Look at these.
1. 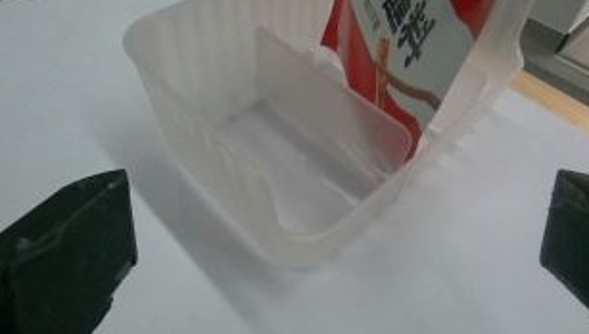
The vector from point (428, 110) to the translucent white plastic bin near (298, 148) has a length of 10.9 cm.
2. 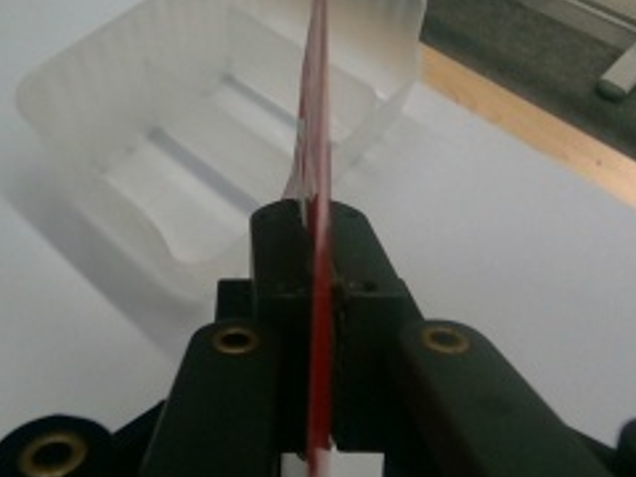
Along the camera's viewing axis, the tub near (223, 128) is 34.2 cm out.
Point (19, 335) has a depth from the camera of 31.5 cm.
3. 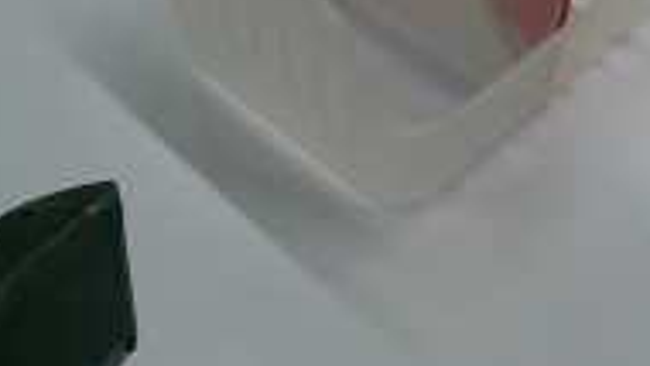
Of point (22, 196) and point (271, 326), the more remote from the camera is point (22, 196).
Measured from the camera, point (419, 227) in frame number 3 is 26.2 cm away.
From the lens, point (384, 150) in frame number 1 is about 23.6 cm away.
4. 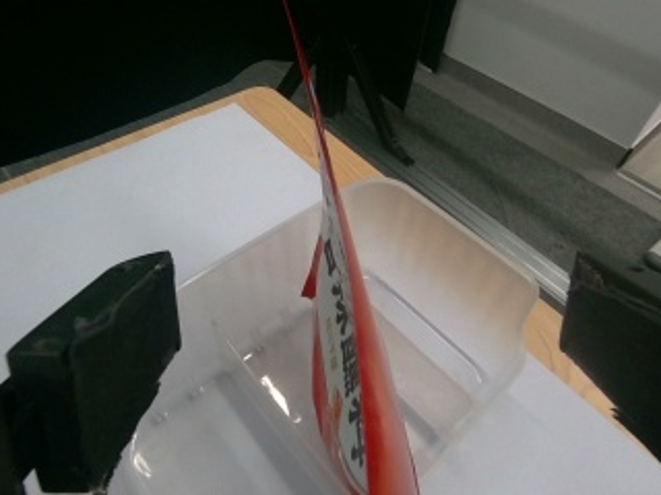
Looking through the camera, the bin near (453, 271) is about 28.4 cm away.
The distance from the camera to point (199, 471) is 26.0 cm.
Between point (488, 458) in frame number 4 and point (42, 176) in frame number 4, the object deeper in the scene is point (42, 176) in frame number 4.
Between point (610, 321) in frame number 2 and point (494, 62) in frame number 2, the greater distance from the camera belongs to point (494, 62) in frame number 2.
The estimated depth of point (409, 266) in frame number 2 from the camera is 36.3 cm.
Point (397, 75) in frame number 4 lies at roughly 135.0 cm from the camera.
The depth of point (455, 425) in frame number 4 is 25.7 cm.
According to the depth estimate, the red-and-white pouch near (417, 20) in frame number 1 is 19.3 cm from the camera.
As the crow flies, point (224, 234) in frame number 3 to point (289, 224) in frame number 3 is 2.2 cm.
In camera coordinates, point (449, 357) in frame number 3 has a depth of 23.0 cm.
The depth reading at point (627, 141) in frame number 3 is 28.3 cm.
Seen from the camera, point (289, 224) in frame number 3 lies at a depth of 26.6 cm.
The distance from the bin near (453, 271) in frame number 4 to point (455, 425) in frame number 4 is 9.2 cm.
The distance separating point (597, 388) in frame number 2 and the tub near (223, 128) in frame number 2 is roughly 25.5 cm.
